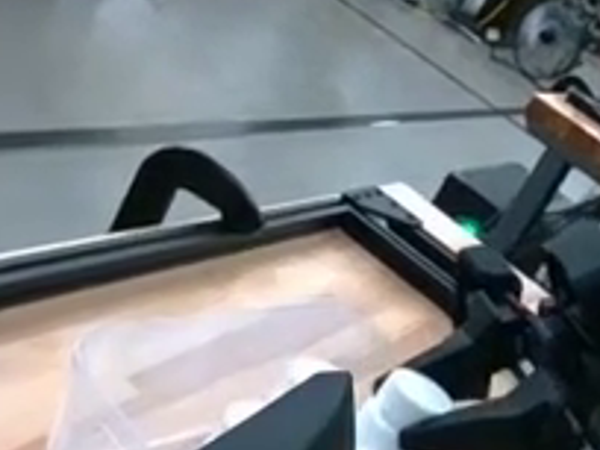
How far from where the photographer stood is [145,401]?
554 mm

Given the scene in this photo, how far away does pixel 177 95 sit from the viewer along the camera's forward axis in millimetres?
3497

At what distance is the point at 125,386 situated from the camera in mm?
558

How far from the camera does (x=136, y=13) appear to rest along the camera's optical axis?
403.2 cm

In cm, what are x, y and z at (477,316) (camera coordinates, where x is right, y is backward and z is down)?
(9.9, -51.7, 5.0)

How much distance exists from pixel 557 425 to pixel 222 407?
215 mm

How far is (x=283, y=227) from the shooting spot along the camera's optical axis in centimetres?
79.1

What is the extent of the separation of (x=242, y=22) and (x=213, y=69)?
74.8 cm

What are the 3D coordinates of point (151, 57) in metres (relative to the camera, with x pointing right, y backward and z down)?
(-0.521, -3.684, -0.613)

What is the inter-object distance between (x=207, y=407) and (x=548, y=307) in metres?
0.211

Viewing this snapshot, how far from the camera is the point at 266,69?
13.700 feet

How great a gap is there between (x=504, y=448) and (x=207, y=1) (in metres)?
4.271

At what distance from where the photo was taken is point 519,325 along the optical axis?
0.512 metres

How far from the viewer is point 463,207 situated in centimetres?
242.2

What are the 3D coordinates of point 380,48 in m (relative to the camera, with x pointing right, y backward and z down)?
(0.459, -5.221, -0.956)

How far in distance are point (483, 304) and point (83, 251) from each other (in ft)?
0.854

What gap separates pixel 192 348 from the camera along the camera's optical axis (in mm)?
616
